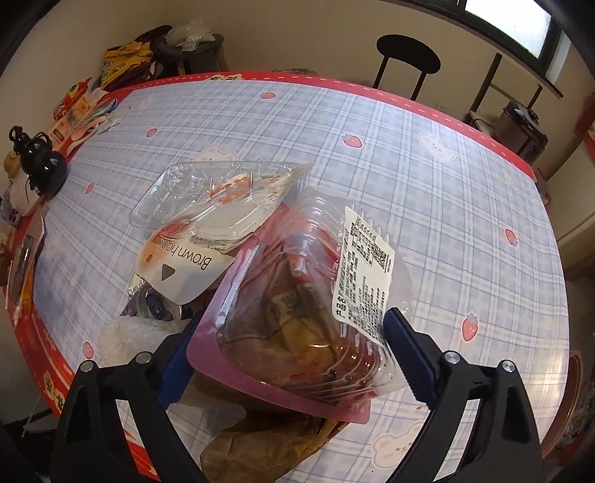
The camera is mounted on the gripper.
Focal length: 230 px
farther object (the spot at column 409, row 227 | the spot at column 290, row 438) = The spot at column 409, row 227.
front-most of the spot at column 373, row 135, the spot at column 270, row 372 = The spot at column 270, row 372.
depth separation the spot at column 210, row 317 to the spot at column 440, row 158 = 0.17 meters.
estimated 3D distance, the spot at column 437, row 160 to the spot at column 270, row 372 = 0.33 meters.
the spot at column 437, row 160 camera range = 0.27 meters.
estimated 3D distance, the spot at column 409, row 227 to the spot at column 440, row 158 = 0.14 meters.
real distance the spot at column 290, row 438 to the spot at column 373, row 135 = 0.35 meters.
